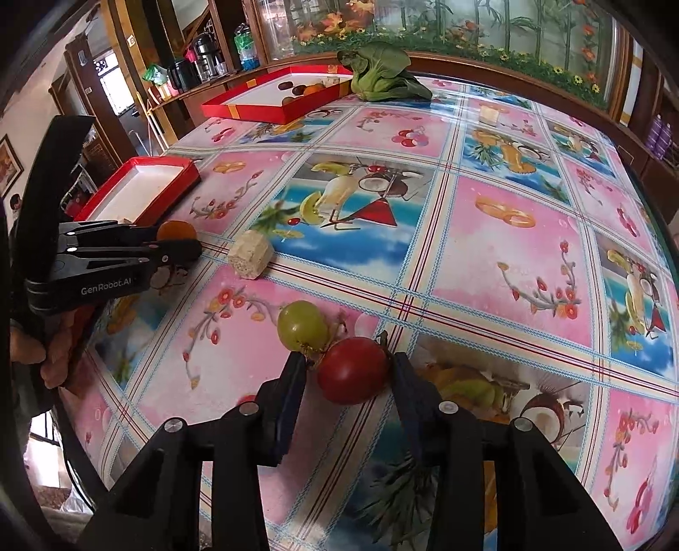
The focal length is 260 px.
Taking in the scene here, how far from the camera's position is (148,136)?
1.390 metres

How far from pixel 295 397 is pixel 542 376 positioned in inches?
5.17

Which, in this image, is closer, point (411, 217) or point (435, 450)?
point (435, 450)

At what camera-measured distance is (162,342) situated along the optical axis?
14.8cm

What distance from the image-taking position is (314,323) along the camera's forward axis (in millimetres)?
123

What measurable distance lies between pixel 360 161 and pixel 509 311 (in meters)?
0.182

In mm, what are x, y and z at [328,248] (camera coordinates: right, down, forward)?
(-12, -29, 172)

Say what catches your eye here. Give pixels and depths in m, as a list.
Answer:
- green grape-like fruit (302,325): 0.121 m
- red tomato (353,375): 0.103 m

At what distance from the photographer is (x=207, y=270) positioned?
0.176m

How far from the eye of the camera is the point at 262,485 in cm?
9.8

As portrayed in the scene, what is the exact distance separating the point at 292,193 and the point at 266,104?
0.300 meters

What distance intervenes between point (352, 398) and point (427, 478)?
0.182ft

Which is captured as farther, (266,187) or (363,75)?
(363,75)

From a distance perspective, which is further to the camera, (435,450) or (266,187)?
(266,187)

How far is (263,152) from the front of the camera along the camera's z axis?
261 millimetres

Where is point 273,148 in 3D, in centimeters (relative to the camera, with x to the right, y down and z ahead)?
(-8.5, -16.5, 26.1)

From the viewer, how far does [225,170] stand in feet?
0.836

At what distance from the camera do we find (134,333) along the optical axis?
15.4 cm
